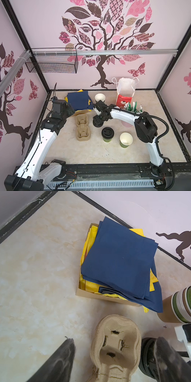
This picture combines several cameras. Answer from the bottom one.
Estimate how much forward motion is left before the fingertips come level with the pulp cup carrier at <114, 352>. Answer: 4.8 inches
